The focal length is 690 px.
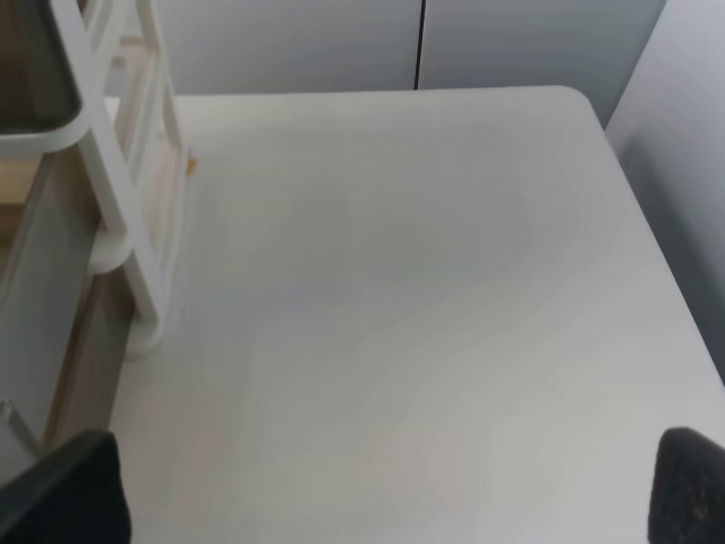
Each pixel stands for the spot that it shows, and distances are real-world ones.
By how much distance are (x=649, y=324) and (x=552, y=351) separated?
0.081m

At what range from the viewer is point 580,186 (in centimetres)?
59.8

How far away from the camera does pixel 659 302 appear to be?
52.4 cm

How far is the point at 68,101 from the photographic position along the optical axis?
12.64 inches

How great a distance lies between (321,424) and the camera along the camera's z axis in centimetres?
44.5

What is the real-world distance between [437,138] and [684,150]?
240 mm

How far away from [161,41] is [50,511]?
48.5 centimetres

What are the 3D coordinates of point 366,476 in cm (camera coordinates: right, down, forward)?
(0.1, 12.5, 42.5)

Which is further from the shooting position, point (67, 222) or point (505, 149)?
point (505, 149)

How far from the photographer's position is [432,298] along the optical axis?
51.3cm

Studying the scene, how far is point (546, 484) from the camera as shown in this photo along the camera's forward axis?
43.0 centimetres

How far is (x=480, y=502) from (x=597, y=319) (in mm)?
172

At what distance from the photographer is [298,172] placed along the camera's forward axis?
1.932 ft

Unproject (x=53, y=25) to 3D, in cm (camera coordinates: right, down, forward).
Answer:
(-13.2, -10.5, 29.5)

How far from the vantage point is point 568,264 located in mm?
542

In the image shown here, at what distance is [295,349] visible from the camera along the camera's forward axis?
478 mm

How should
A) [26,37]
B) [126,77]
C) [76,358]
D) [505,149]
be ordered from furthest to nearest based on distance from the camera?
[505,149] > [126,77] > [76,358] > [26,37]

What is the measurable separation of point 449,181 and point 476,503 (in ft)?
0.912

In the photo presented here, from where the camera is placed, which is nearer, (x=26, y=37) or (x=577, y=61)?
(x=26, y=37)

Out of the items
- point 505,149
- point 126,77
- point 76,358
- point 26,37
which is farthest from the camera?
point 505,149

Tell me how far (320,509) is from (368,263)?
192mm

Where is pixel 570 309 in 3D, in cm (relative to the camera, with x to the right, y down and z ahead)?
(15.2, 2.7, 51.4)

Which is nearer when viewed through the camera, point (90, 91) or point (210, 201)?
point (90, 91)
